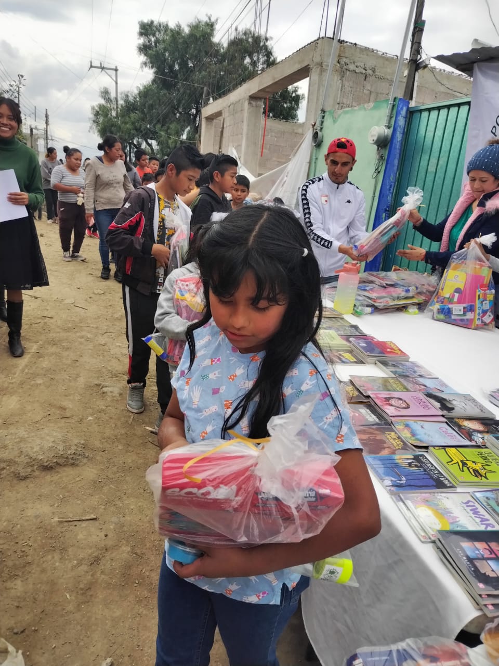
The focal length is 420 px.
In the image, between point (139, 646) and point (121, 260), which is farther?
point (121, 260)

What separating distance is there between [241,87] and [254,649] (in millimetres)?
12935

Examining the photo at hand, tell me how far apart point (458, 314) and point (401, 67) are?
3144 millimetres

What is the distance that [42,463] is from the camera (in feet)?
8.05

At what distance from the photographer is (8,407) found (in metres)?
2.99

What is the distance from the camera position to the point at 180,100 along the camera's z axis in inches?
1094

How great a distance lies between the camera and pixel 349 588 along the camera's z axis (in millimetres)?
1198

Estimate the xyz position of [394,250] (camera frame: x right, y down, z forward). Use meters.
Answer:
(1.73, -0.99, 5.00)

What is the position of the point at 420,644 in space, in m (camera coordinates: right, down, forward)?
(0.35, 0.64, 0.87)

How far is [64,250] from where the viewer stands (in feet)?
24.0

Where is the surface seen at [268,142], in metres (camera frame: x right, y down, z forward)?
(0.54, -5.26, 11.59)

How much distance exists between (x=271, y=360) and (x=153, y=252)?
71.2 inches

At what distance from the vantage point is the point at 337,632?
1222 mm

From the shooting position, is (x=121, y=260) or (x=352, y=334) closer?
(x=352, y=334)

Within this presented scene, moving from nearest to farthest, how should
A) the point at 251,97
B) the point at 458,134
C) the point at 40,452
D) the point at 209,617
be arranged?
the point at 209,617 < the point at 40,452 < the point at 458,134 < the point at 251,97

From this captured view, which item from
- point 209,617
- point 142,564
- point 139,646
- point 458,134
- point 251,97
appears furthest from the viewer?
point 251,97

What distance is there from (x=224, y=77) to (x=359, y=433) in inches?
1144

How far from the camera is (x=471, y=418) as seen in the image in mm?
1529

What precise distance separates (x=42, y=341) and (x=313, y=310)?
3874 millimetres

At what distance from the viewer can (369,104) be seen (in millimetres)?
5207

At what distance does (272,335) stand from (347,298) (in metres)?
1.76

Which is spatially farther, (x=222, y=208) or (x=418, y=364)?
(x=222, y=208)

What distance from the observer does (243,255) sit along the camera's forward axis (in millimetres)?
784
